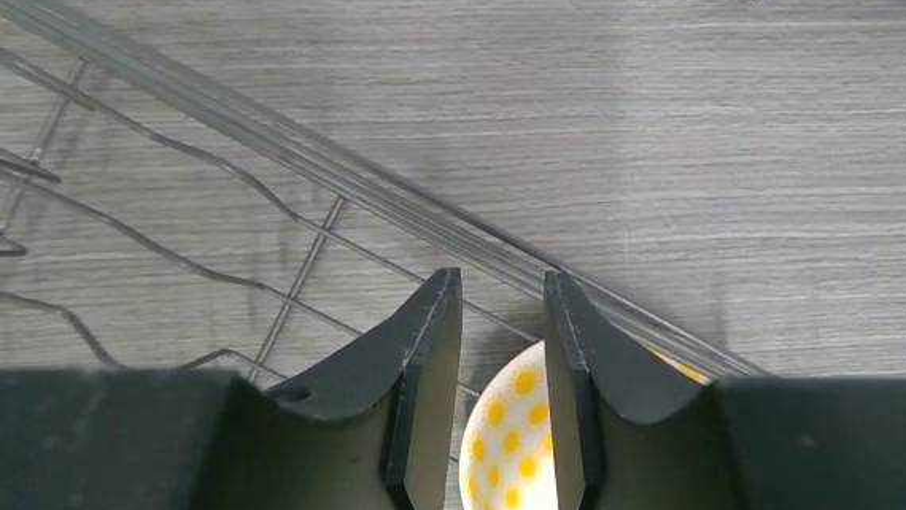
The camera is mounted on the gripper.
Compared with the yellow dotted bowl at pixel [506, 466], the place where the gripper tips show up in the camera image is higher.
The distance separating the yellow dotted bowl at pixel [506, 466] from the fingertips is 9.2 centimeters.
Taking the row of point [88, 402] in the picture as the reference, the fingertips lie above it.
